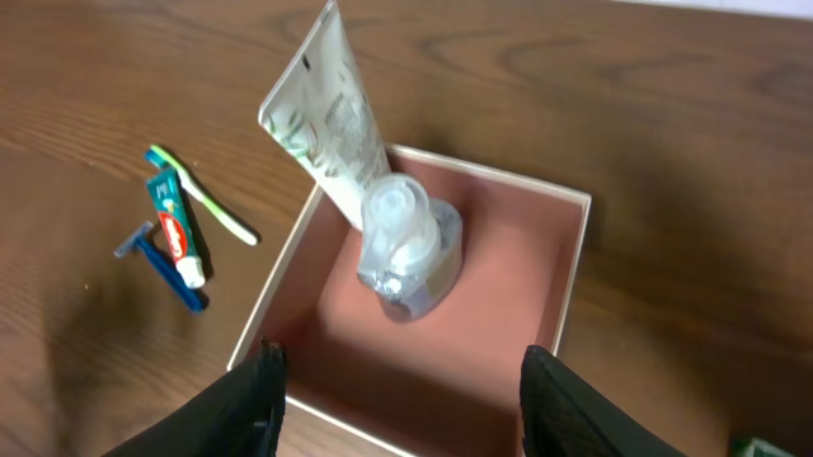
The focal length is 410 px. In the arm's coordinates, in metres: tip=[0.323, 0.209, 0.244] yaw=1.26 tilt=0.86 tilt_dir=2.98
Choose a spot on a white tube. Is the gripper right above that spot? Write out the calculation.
White tube: pixel (318, 119)
Spot straight below the gripper: (457, 400)
Gap right in the image ~ -0.059 m
Gap up in the image ~ 0.135 m
Image right, in the arm's axes = (cos(yaw), sin(yaw)) = (cos(1.26), sin(1.26)) = (0.306, 0.952)
Image up, in the arm's axes = (-sin(yaw), cos(yaw)) = (-0.952, 0.306)
Move = gap right * image right + gap up * image up = -0.059 * (0.306, 0.952) + 0.135 * (-0.952, 0.306) = (-0.147, -0.015) m
Target = tip + move = (0.323, 0.209) + (-0.147, -0.015) = (0.176, 0.194) m
Distance to move = sqrt((-0.147)**2 + (-0.015)**2) = 0.148 m
Lined up (within 0.02 m)? 0.148 >= 0.02, so no
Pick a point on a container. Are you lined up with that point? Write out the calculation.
Container: pixel (410, 382)
Spot straight below the gripper: (457, 400)
Gap right in the image ~ -0.037 m
Gap up in the image ~ 0.013 m
Image right, in the arm's axes = (cos(yaw), sin(yaw)) = (cos(1.26), sin(1.26)) = (0.306, 0.952)
Image up, in the arm's axes = (-sin(yaw), cos(yaw)) = (-0.952, 0.306)
Move = gap right * image right + gap up * image up = -0.037 * (0.306, 0.952) + 0.013 * (-0.952, 0.306) = (-0.024, -0.031) m
Target = tip + move = (0.323, 0.209) + (-0.024, -0.031) = (0.299, 0.178) m
Distance to move = sqrt((-0.024)**2 + (-0.031)**2) = 0.039 m
Lined up (within 0.02 m)? 0.039 >= 0.02, so no
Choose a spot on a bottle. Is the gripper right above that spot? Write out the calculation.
Bottle: pixel (410, 262)
Spot straight below the gripper: (457, 400)
Gap right in the image ~ -0.018 m
Gap up in the image ~ 0.074 m
Image right, in the arm's axes = (cos(yaw), sin(yaw)) = (cos(1.26), sin(1.26)) = (0.306, 0.952)
Image up, in the arm's axes = (-sin(yaw), cos(yaw)) = (-0.952, 0.306)
Move = gap right * image right + gap up * image up = -0.018 * (0.306, 0.952) + 0.074 * (-0.952, 0.306) = (-0.076, 0.006) m
Target = tip + move = (0.323, 0.209) + (-0.076, 0.006) = (0.247, 0.215) m
Distance to move = sqrt((-0.076)**2 + 0.006**2) = 0.076 m
Lined up (within 0.02 m)? 0.076 >= 0.02, so no
